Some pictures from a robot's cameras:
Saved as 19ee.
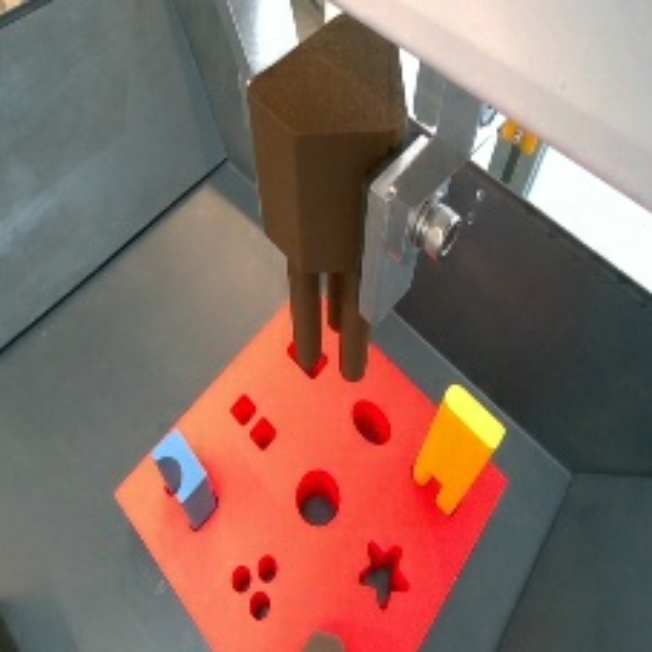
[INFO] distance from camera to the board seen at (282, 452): 37.7 centimeters.
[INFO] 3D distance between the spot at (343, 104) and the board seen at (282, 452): 28.6 centimeters.
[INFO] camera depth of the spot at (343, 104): 12.4 centimeters.
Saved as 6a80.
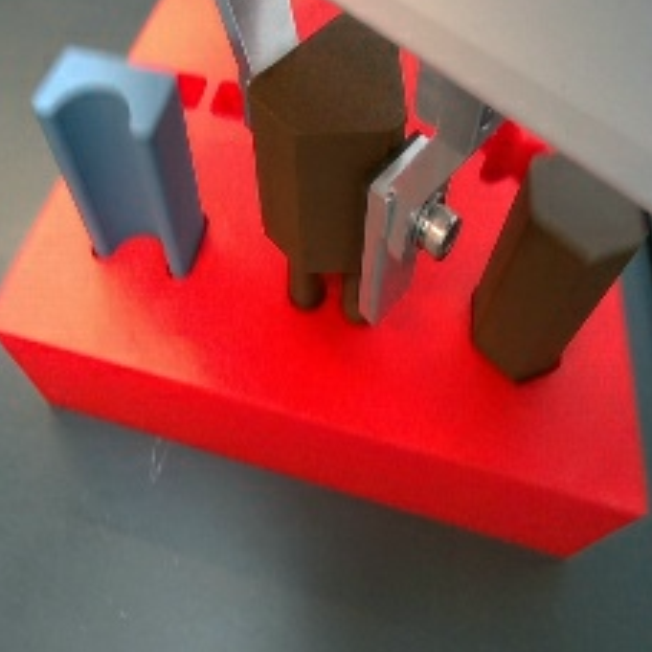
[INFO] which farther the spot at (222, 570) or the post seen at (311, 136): The spot at (222, 570).
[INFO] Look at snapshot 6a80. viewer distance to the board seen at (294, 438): 16.1 centimeters.
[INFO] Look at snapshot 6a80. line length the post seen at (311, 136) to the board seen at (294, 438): 8.1 centimeters.
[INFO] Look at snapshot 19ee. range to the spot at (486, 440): 28.2 centimeters.
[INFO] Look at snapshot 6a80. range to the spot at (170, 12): 23.6 centimeters.
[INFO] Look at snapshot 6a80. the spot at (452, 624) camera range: 17.0 centimeters.
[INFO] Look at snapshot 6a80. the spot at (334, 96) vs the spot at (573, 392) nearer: The spot at (334, 96).
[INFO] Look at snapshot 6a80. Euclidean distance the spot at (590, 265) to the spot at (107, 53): 31.3 centimeters.
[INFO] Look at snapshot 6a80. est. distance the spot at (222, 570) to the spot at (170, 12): 21.1 centimeters.
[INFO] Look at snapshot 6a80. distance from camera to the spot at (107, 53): 30.1 centimeters.
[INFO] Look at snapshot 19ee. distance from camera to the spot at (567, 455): 42.9 centimeters.
